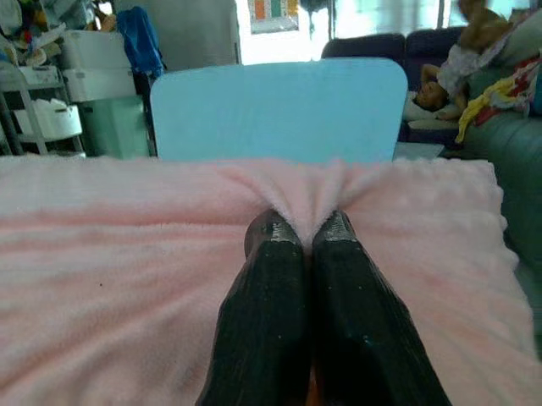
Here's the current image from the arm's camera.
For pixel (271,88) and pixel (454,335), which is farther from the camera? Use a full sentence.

Between pixel (271,88) and pixel (454,335), the greater distance from the camera belongs to pixel (271,88).

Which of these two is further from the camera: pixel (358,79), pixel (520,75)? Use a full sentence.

Of pixel (358,79) and pixel (520,75), the one sitting further away is pixel (520,75).

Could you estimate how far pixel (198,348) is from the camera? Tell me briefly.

Pixel (198,348) lies at roughly 88 mm from the camera.

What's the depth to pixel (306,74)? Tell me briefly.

The image puts pixel (306,74) at a depth of 457 mm.

